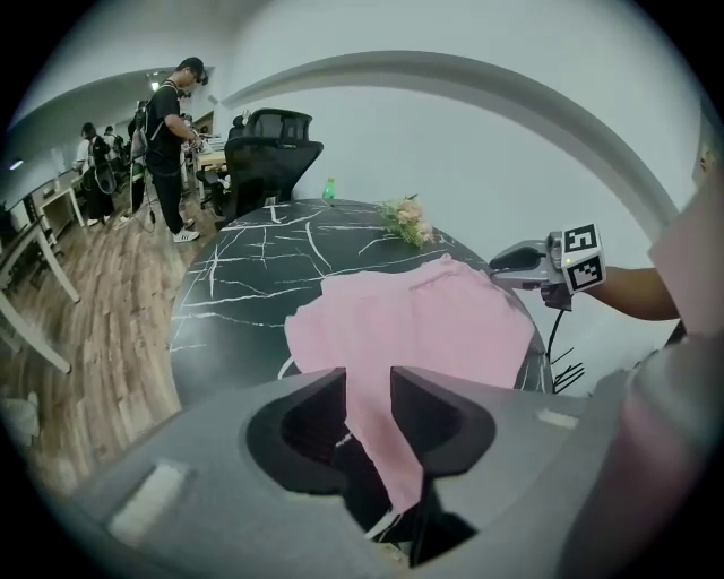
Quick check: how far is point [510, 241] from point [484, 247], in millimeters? 135
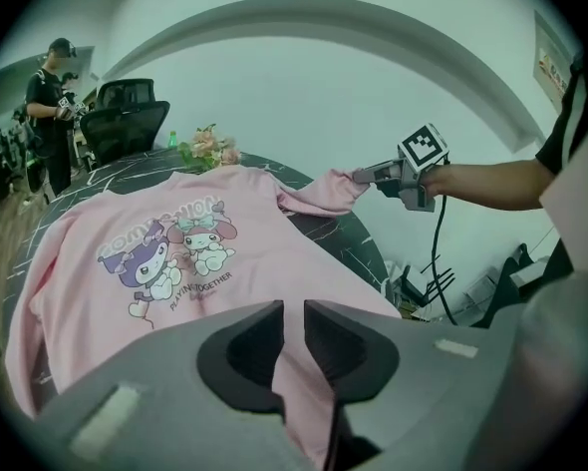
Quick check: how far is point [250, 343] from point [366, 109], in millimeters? 845
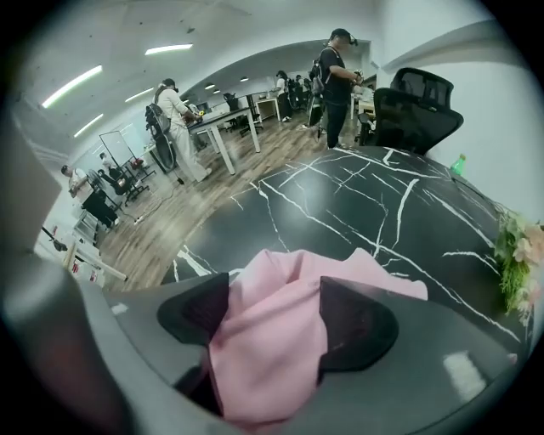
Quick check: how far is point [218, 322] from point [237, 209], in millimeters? 157
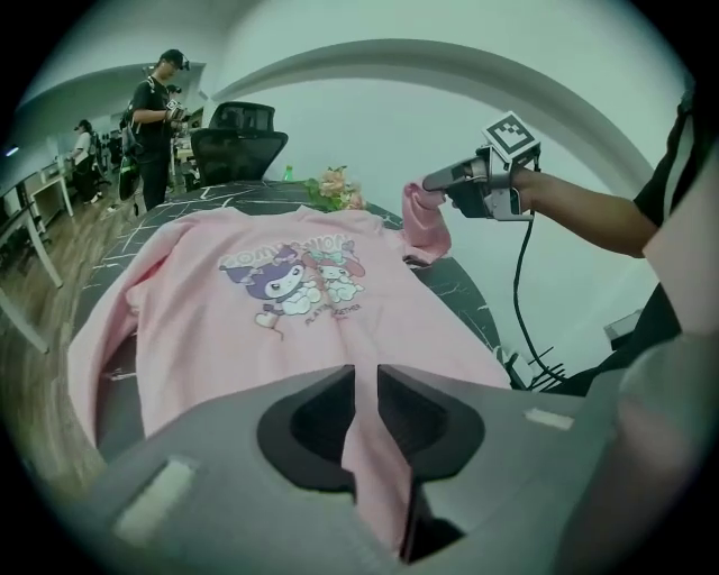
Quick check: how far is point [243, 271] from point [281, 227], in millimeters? 130
